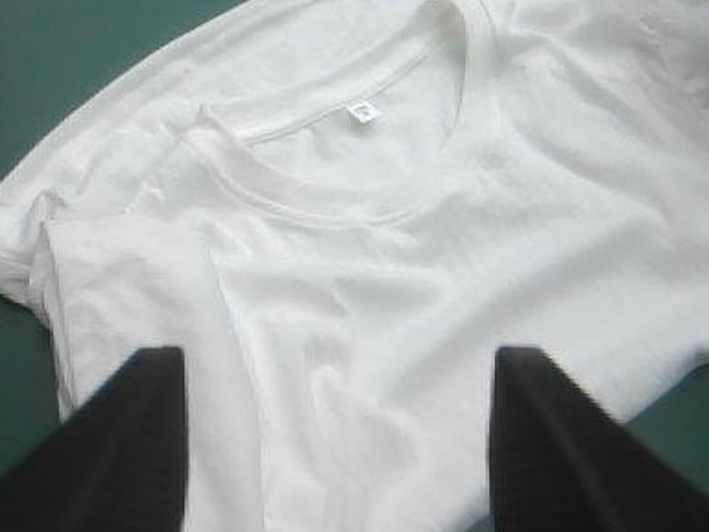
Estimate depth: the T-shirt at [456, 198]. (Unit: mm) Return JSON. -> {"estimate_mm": 496}
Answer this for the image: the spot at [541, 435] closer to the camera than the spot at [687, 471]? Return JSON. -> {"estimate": true}
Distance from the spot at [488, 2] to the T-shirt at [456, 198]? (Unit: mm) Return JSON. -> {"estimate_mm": 128}
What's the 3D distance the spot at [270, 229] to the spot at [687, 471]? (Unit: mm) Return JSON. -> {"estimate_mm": 238}
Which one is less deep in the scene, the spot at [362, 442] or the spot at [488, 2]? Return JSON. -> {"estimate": "spot at [362, 442]"}
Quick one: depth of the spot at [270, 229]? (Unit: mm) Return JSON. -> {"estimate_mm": 472}
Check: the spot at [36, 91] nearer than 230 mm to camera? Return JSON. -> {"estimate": false}
